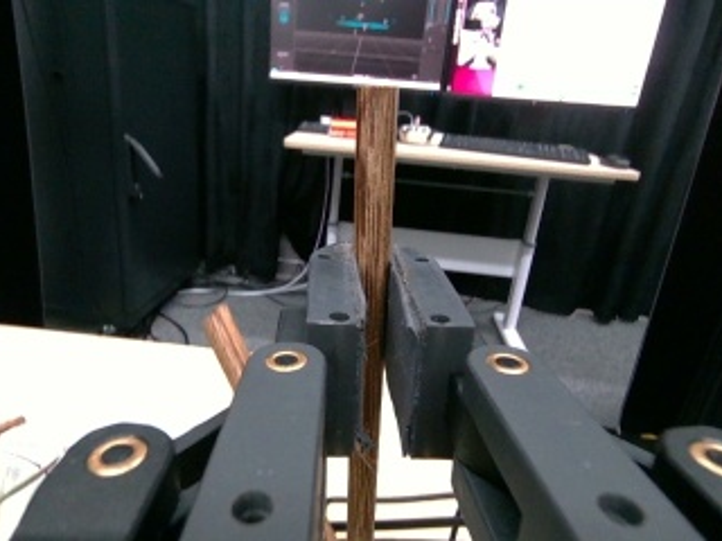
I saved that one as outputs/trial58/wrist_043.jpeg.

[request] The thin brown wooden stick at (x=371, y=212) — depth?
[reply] 0.09 m
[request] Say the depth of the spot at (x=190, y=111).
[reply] 1.83 m
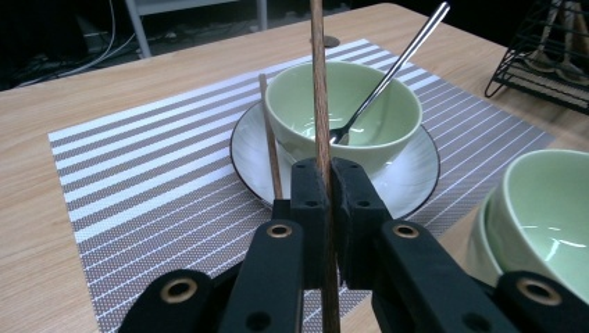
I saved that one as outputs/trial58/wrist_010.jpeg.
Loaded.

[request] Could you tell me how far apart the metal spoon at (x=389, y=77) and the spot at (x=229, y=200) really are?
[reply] 0.17 m
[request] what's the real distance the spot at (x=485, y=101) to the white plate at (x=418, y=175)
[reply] 0.20 m
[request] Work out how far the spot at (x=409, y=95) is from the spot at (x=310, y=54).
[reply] 0.24 m
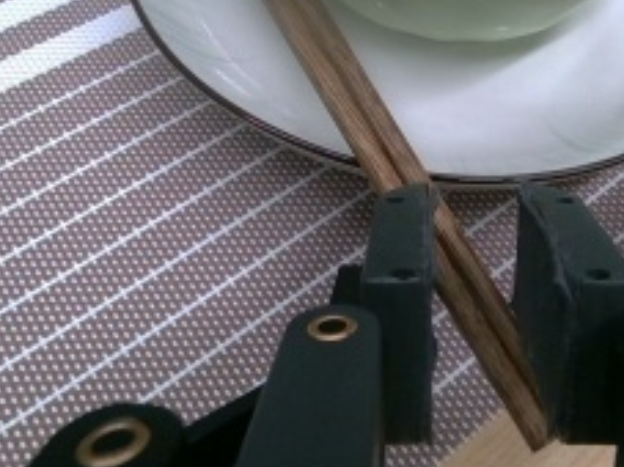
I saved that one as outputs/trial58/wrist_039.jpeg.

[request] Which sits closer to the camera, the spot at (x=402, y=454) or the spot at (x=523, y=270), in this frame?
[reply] the spot at (x=523, y=270)
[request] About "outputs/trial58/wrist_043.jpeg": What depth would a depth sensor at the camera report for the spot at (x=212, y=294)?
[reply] 2.05 m
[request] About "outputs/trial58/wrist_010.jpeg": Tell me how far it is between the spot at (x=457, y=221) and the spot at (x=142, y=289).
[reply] 0.24 m
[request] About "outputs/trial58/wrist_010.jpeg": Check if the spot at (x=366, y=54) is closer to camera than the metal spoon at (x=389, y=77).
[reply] no
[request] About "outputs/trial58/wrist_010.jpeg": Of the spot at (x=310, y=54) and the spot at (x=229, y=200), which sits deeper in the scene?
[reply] the spot at (x=310, y=54)
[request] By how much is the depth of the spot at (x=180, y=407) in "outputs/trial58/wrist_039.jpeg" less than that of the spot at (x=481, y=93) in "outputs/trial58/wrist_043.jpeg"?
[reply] 1.53 m
